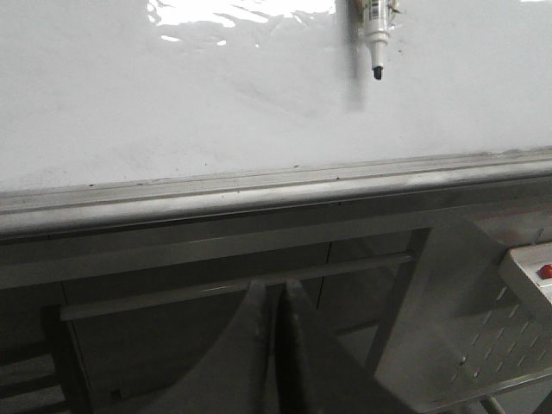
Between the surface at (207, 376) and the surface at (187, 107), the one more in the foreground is the surface at (207, 376).
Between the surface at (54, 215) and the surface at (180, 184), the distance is 5.9 cm.
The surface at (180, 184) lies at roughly 22.0 cm from the camera.
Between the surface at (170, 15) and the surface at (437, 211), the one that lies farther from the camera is the surface at (437, 211).
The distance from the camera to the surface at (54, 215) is 20.1 cm.
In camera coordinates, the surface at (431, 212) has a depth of 29.1 cm.
